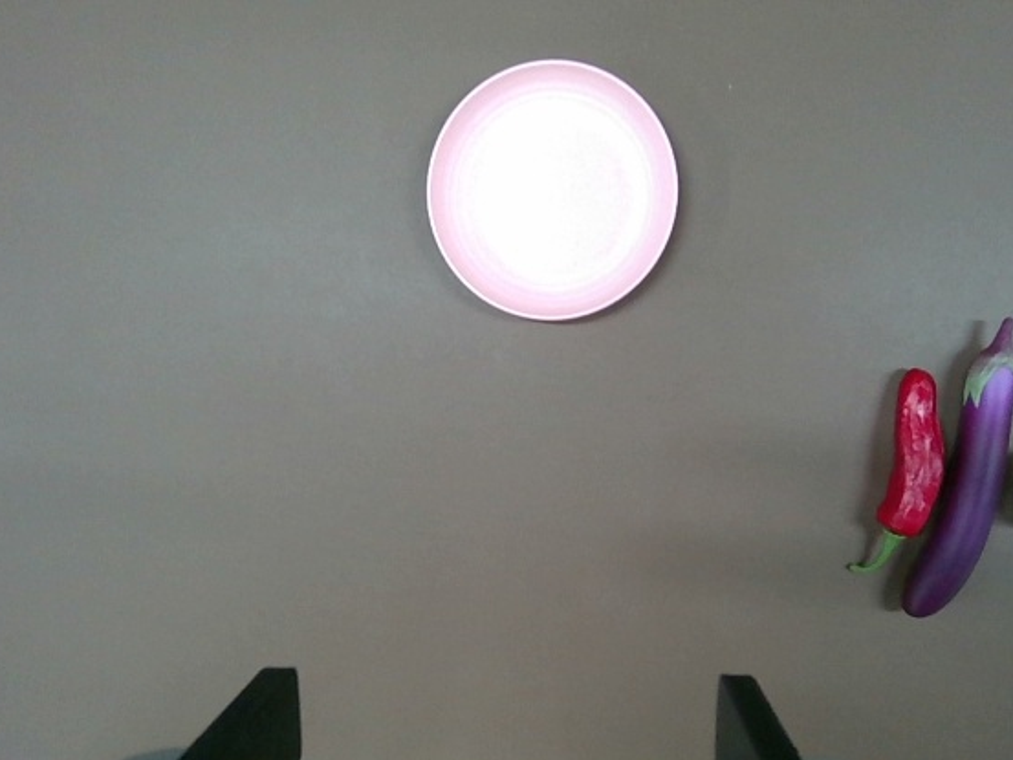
Which vertical rule-of-thirds line is the eggplant farther from: left or right?
[A] left
[B] right
[A] left
To keep a napkin apart from the chili located at [920, 449], which side of the photo, left or right, should it be placed on?
[A] left
[B] right
[A] left
Would it be wrong to say the eggplant is in the left half of the picture?
[A] no
[B] yes
[B] yes
